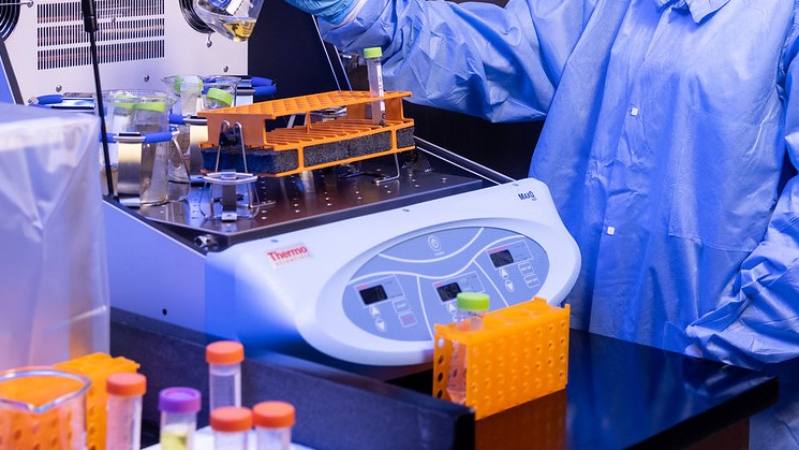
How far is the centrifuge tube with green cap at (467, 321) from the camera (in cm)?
139.1
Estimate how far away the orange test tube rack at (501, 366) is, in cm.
139.3
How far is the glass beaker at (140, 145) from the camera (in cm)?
160.2
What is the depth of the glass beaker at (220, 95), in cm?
179.7
